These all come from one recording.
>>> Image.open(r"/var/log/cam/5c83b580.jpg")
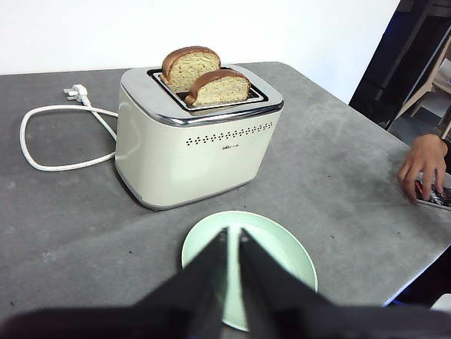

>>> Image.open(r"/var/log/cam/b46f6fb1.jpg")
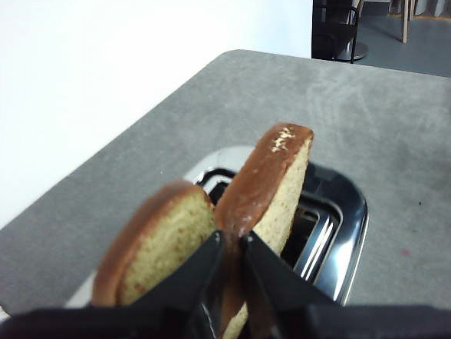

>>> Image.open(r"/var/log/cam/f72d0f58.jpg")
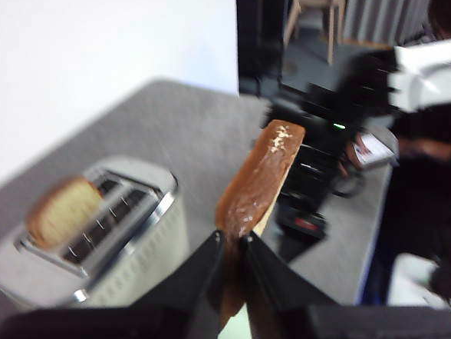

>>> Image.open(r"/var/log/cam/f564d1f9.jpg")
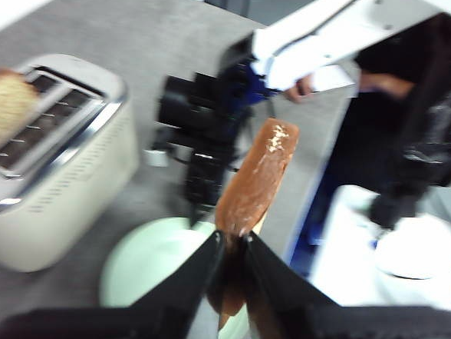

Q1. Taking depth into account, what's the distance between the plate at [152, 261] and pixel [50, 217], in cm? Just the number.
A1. 14.8

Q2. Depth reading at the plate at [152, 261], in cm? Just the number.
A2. 50.2

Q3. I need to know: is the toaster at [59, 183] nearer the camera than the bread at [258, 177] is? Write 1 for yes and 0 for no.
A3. 0

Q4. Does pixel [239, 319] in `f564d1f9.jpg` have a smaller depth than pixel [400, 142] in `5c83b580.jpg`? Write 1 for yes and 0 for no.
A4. 1

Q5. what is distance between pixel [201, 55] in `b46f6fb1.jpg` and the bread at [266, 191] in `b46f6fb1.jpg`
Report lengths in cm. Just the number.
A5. 80.4

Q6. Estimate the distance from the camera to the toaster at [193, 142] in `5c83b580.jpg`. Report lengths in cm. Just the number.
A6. 48.1

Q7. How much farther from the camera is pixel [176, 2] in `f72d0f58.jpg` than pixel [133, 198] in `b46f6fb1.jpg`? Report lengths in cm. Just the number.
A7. 64.1

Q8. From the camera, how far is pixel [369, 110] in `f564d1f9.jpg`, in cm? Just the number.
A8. 108.7

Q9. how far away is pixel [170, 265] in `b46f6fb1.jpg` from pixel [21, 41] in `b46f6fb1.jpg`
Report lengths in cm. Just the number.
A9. 44.0

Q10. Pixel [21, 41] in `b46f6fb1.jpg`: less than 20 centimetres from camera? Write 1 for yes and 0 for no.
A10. 0

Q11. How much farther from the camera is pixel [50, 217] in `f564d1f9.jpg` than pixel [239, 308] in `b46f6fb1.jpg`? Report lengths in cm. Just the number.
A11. 30.7

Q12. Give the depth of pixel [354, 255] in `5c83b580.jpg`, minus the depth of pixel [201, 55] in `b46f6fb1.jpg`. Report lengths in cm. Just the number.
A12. -27.9

